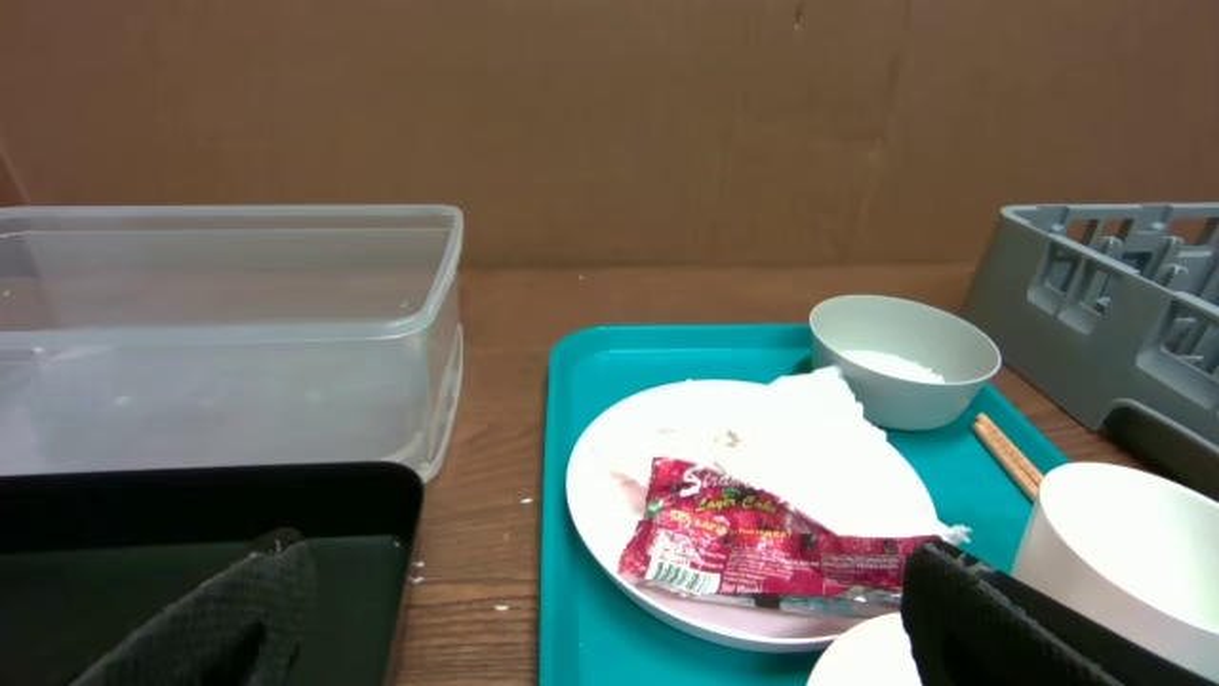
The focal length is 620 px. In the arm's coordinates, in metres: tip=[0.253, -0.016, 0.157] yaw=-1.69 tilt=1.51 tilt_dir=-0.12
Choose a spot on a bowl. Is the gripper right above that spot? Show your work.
Bowl: pixel (917, 359)
Going straight down, the gripper lands: below the image
Gap right in the image ≈ 0.226 m
Gap up in the image ≈ 0.313 m
Image right, in the arm's axes = (cos(yaw), sin(yaw)) = (cos(-1.69), sin(-1.69)) = (-0.119, -0.993)
Image up, in the arm's axes = (-sin(yaw), cos(yaw)) = (0.993, -0.119)
Move = gap right × image right + gap up × image up = 0.226 × (-0.119, -0.993) + 0.313 × (0.993, -0.119) = (0.284, -0.262) m
Goal = tip + move = (0.253, -0.016) + (0.284, -0.262) = (0.537, -0.278) m
Length of the move = √(0.284² + (-0.262)²) = 0.386 m
Lined up (within 0.02 m)? 0.386 ≥ 0.02, so no
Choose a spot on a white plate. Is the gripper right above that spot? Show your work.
White plate: pixel (696, 403)
Going straight down, the gripper lands: below the image
Gap right in the image ≈ 0.060 m
Gap up in the image ≈ 0.252 m
Image right, in the arm's axes = (cos(yaw), sin(yaw)) = (cos(-1.69), sin(-1.69)) = (-0.119, -0.993)
Image up, in the arm's axes = (-sin(yaw), cos(yaw)) = (0.993, -0.119)
Move = gap right × image right + gap up × image up = 0.060 × (-0.119, -0.993) + 0.252 × (0.993, -0.119) = (0.243, -0.090) m
Goal = tip + move = (0.253, -0.016) + (0.243, -0.090) = (0.496, -0.106) m
Length of the move = √(0.243² + (-0.090)²) = 0.259 m
Lined up (within 0.02 m)? 0.259 ≥ 0.02, so no
